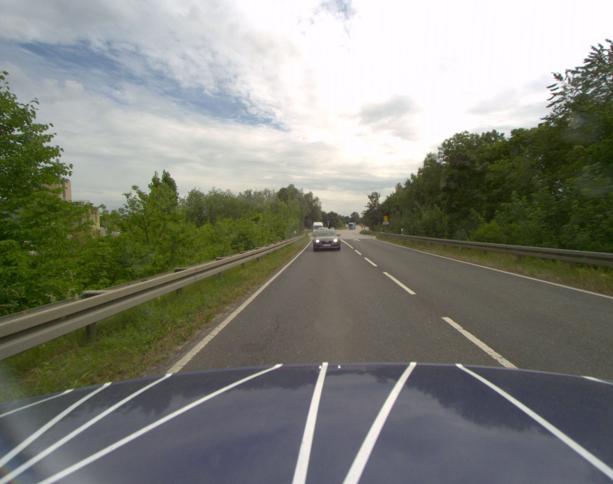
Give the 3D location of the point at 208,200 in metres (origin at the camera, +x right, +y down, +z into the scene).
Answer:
(-8.98, -3.89, 24.90)

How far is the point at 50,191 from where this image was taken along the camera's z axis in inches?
202

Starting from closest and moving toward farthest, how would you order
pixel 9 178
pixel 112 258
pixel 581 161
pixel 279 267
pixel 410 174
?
pixel 9 178
pixel 112 258
pixel 279 267
pixel 581 161
pixel 410 174

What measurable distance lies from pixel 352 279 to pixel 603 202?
10124 mm

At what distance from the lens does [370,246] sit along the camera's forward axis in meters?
20.7

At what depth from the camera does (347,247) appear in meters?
20.5

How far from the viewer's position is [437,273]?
28.9ft

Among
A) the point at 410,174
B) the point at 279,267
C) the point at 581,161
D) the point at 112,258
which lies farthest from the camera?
the point at 410,174

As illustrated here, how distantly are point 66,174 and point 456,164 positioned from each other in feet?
62.9

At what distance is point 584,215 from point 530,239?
2130 millimetres

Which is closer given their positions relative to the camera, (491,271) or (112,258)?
(112,258)

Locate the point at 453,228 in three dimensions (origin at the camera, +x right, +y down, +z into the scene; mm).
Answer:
(10097, -953, 16945)

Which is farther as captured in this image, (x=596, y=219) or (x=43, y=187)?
(x=596, y=219)

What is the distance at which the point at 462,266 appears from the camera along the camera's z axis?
9.80 m

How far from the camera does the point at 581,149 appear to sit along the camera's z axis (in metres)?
11.6

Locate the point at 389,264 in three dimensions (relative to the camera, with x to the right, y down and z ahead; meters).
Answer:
(3.69, 1.00, 11.16)

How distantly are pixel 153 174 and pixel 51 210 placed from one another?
1149 centimetres

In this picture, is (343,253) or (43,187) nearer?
(43,187)

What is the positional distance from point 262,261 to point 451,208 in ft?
43.2

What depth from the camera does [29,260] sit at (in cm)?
462

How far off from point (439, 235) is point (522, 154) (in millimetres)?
8006

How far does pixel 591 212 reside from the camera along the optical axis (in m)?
8.14

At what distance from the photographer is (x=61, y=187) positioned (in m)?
5.25
